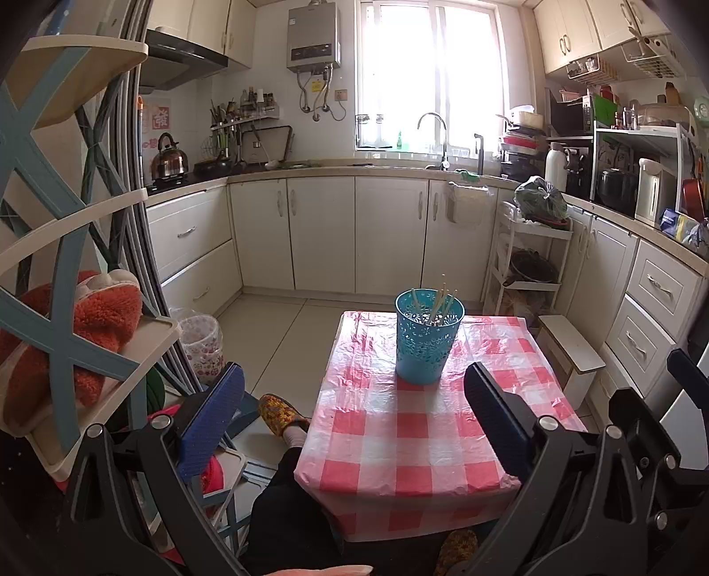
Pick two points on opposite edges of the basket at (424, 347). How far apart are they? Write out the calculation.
Real size ~ 19.4 cm
Opposite edges: (430, 289), (430, 383)
Apparent size = 383 - 289 = 94 px
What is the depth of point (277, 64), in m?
1.44
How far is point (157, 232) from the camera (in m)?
0.92
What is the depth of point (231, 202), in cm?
144.5
